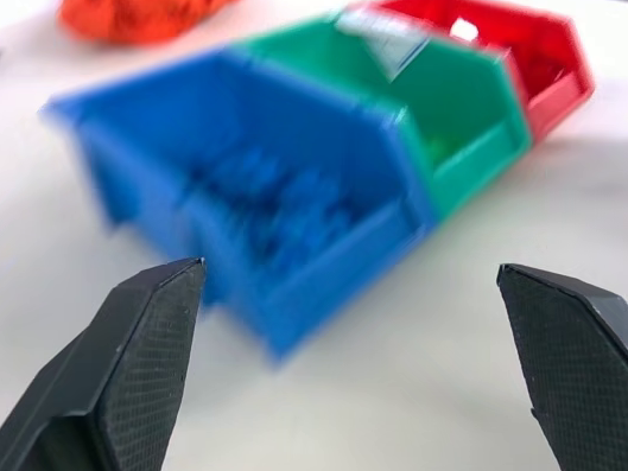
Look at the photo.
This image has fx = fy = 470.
Q1. Estimate how far from the lens the spot at pixel (289, 208) is. [centimetres] Leave out the unit.
A1. 27.2

Q2. how far between the spot at pixel (445, 16) and the spot at pixel (197, 6)
[centimetres] Leave out the unit.
A2. 26.6

Q3. What's the camera's distance to the spot at pixel (488, 32)? [centimetres] Leave out the unit.
A3. 42.5

Q4. Could you estimate how far the spot at pixel (146, 14) is from the camera? [centimetres] Leave out the unit.
A4. 49.9

Q5. Guess how far the spot at pixel (197, 6) is from the lens. [centimetres] Leave out the unit.
A5. 51.5

Q6. Find the depth of the spot at pixel (445, 16). [centimetres] Leave out the unit.
A6. 43.1

